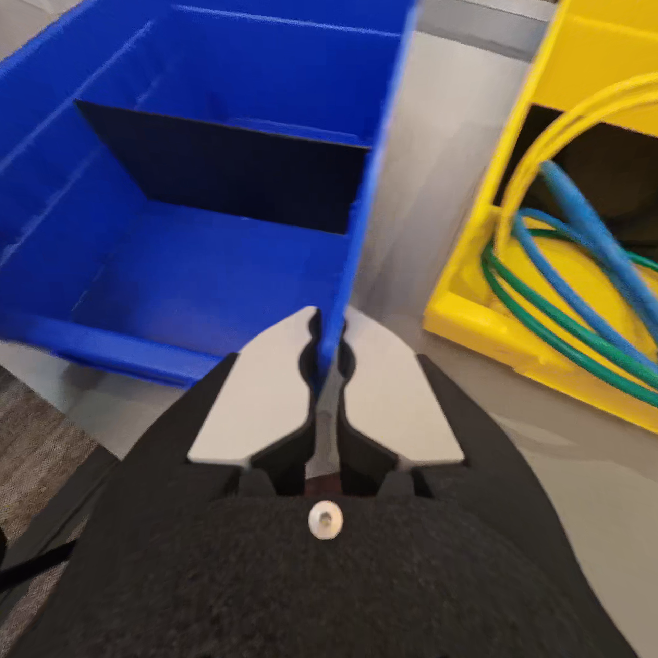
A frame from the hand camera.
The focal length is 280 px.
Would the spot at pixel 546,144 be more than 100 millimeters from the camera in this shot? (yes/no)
Yes

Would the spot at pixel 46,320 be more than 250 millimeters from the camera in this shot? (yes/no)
No

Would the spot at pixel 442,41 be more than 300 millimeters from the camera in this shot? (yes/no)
Yes

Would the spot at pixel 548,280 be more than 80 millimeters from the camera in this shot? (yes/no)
Yes

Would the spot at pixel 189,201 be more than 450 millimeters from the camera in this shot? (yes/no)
No

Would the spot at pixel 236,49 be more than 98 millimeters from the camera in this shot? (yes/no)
Yes

